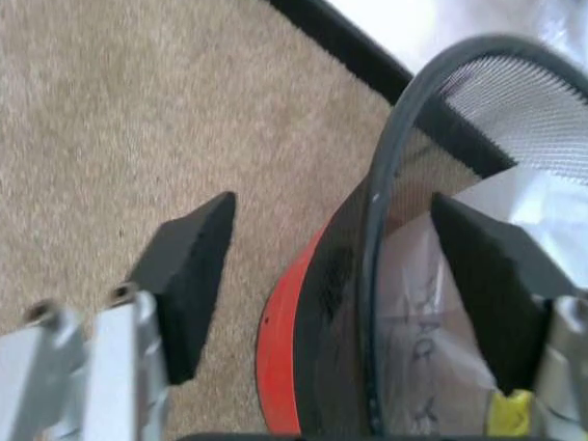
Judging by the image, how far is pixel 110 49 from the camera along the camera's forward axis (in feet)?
1.218

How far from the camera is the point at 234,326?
13.87 inches

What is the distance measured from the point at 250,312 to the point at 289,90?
213 millimetres

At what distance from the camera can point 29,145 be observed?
330mm

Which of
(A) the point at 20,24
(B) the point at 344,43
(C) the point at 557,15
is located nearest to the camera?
(C) the point at 557,15

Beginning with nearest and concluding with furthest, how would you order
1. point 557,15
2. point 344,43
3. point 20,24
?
point 557,15 → point 20,24 → point 344,43

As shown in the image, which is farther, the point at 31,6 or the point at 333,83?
the point at 333,83

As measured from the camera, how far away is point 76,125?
1.135 feet

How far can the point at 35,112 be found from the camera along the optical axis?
1.106 ft

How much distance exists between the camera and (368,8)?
0.397m

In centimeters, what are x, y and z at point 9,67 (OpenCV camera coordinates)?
(-27.8, -11.2, 33.8)

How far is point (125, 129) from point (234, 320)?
0.189 metres

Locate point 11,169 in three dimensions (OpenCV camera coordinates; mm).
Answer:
(-262, -36, 321)

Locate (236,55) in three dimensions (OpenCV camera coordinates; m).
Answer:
(-0.071, -0.152, 0.416)

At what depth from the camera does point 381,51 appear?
0.430 metres

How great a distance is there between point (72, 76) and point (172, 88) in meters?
0.098

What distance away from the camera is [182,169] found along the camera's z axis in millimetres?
371

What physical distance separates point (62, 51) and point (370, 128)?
0.362m

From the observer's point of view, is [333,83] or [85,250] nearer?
[85,250]

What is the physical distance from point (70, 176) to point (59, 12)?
0.139 m

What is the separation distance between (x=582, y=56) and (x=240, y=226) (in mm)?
349

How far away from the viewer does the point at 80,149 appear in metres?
0.343

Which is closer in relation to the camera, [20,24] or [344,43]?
[20,24]
